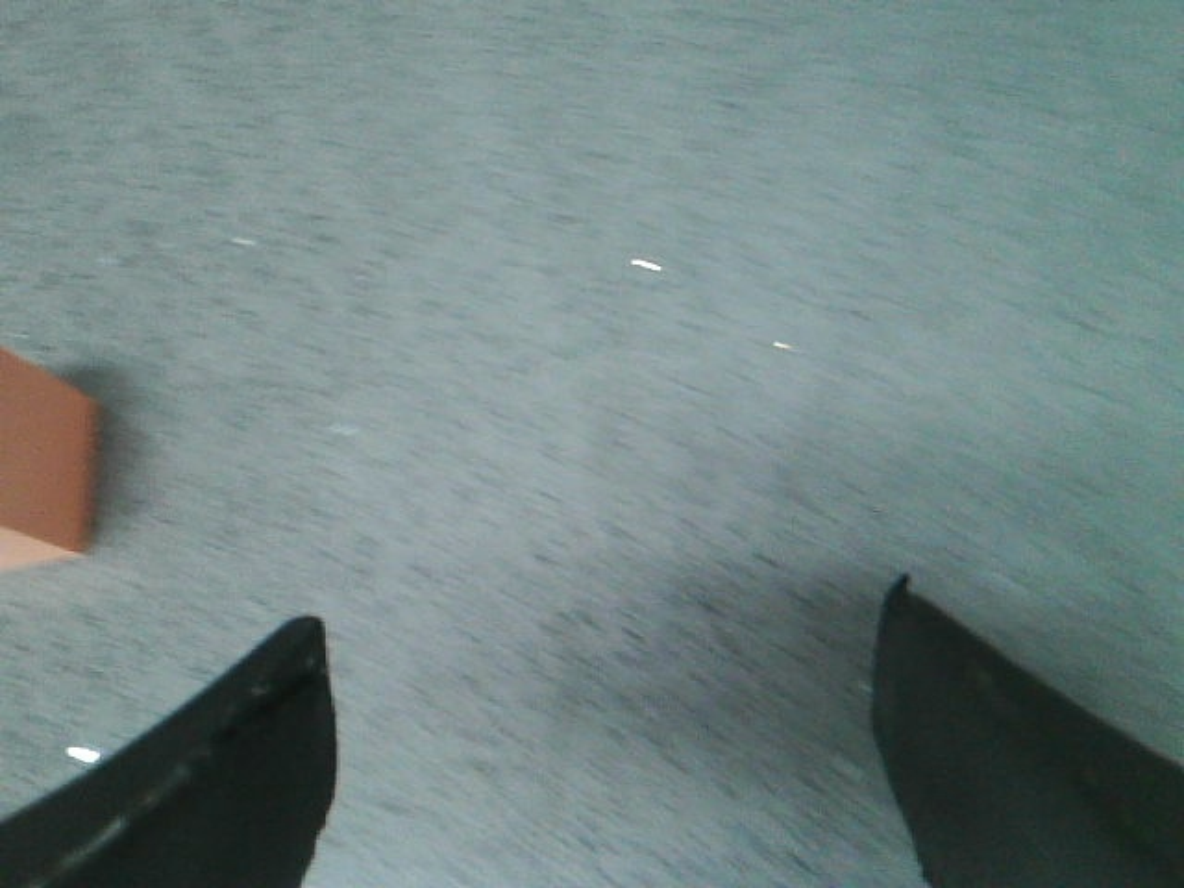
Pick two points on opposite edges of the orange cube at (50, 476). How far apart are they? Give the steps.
Real size ≈ 6.5 cm
Edge pixels: (50, 372), (50, 561)
Size in pixels = 561 − 372 = 189 px
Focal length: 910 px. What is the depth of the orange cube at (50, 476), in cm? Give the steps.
Distance from the camera = focal length × real size / size in pixels = 910 × 6.5 / 189 = 31.3 cm
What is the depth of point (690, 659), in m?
0.291
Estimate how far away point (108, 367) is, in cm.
34.7
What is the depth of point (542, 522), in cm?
31.1
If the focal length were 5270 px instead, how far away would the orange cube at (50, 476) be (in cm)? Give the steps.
Distance from the camera = focal length × real size / size in pixels = 5270 × 6.5 / 189 = 181.2 cm
